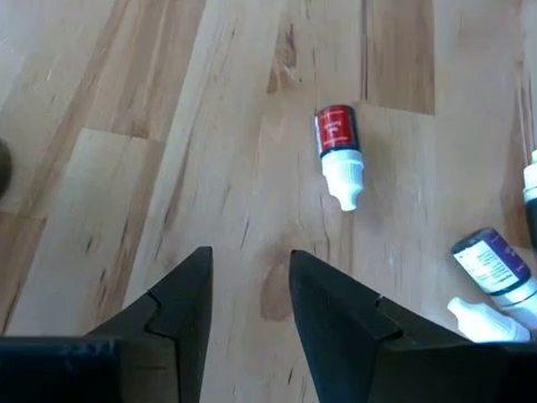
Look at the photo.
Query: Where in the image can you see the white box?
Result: I can't see the white box here.
Query: Find a red food coloring bottle. Give the pixel, then the depth in cm.
Result: (x=338, y=156), 16.4 centimeters
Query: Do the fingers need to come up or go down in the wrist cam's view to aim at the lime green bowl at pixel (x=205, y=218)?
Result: I can't find the lime green bowl in this picture.
